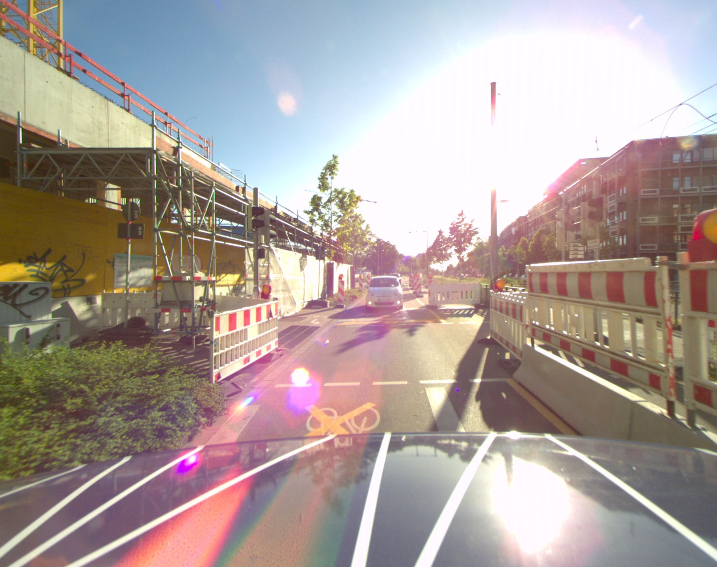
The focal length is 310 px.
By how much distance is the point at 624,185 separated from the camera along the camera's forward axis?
44.2 m

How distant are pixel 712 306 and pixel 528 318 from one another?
2335 millimetres

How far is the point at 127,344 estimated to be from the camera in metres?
6.87

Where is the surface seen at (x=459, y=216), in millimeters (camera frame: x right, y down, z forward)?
(7603, -4940, 22258)

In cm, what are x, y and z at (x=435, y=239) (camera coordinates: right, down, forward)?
(846, -472, 3273)

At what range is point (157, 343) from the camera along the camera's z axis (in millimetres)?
7771

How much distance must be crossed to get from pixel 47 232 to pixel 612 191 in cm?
6538

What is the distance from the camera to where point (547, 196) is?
237 feet

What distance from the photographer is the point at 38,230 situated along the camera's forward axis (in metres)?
6.47

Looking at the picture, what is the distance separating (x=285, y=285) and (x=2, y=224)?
6.53 metres

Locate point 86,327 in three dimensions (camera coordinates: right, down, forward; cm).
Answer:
(-579, 93, 739)

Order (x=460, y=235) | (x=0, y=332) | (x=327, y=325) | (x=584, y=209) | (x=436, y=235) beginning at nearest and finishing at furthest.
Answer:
(x=0, y=332) < (x=584, y=209) < (x=327, y=325) < (x=460, y=235) < (x=436, y=235)

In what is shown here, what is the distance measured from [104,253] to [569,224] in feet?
46.2

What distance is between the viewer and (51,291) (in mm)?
6767

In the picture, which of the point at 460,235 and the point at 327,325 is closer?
the point at 327,325

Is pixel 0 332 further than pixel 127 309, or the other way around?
pixel 127 309

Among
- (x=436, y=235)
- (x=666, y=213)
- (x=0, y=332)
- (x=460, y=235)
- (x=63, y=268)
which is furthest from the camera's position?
(x=666, y=213)

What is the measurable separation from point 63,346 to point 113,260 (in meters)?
4.70

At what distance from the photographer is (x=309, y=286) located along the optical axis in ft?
47.6

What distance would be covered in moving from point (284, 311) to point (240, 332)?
6330 mm

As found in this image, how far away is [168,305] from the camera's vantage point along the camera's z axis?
6458 mm

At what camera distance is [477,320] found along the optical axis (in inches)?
402

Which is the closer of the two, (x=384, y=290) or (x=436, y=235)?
(x=384, y=290)
